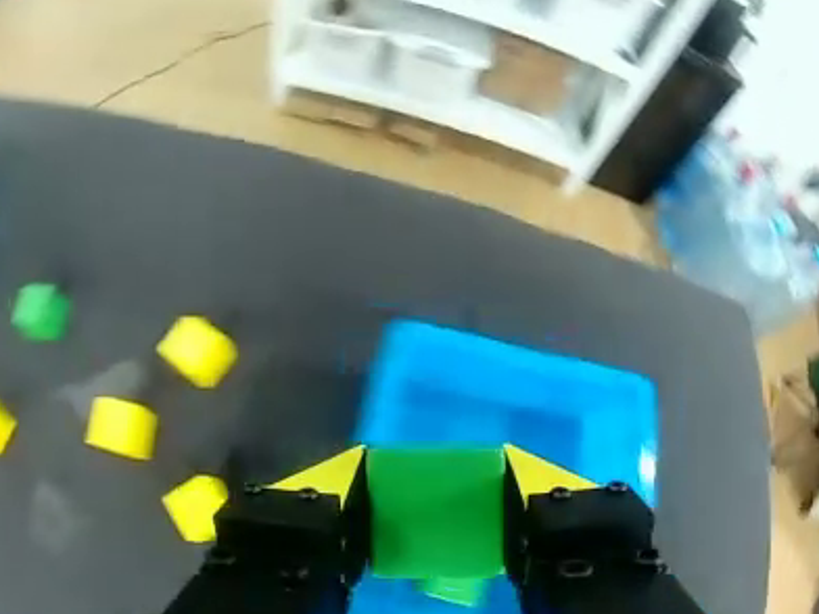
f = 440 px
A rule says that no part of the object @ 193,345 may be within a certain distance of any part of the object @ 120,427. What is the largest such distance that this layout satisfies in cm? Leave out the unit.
3.2
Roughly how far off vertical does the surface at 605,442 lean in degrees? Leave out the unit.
3
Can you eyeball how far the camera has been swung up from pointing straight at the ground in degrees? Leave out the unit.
29
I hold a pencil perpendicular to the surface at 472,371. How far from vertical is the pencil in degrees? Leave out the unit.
86
